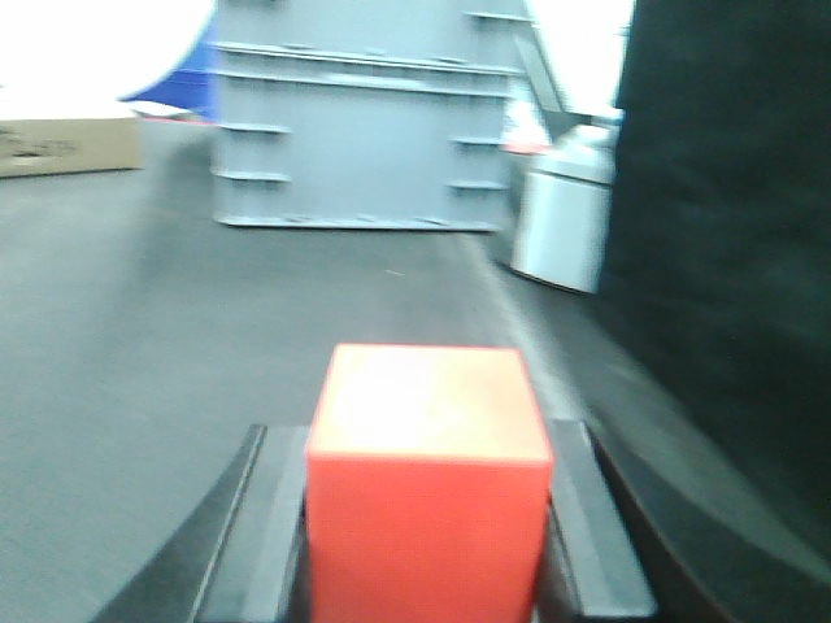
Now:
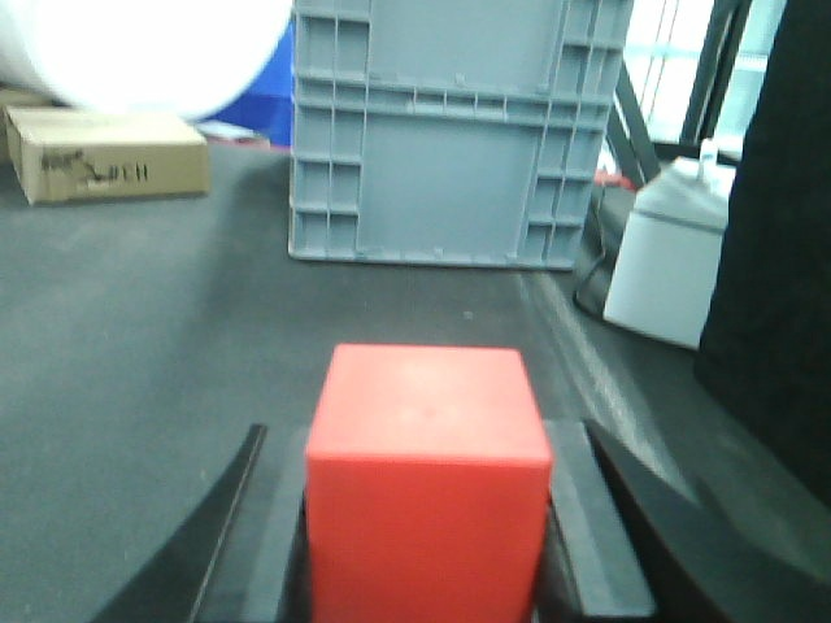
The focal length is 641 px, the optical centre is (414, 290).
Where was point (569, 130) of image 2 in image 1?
[481, 98]
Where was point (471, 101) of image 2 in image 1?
[387, 72]
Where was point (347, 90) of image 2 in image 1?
[270, 62]
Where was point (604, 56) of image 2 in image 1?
[511, 28]
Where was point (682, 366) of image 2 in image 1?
[583, 309]
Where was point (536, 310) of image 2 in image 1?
[457, 267]
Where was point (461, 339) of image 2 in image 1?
[388, 294]
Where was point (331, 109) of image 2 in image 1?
[255, 80]
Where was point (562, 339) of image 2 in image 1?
[480, 290]
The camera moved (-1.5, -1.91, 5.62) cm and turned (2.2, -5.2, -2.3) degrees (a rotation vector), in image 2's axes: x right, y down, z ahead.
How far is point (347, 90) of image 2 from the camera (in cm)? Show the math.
In image 1: (270, 62)
Lens distortion: small
Without the rotation = (270, 62) rotated by (-2.2, 5.2, 2.3) degrees = (340, 88)
Disparity in x = 340 - 347 = -7 px, too small to triangulate
Depth ≈ 75.1 cm
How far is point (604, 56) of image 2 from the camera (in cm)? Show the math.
In image 1: (511, 28)
Lens distortion: small
Without the rotation = (511, 28) rotated by (-2.2, 5.2, 2.3) degrees = (580, 57)
Disparity in x = 580 - 604 = -24 px
Pixels from centre = 580 - 414 = 166 px
Depth = (focal length * move right - pixels from centre * move ahead) / disparity = (641 * (-1.5) - 166 * 5.62) / (-24) = (-961.5 - 932.92) / (-24) = -1894.42 / (-24) = 78.9 cm
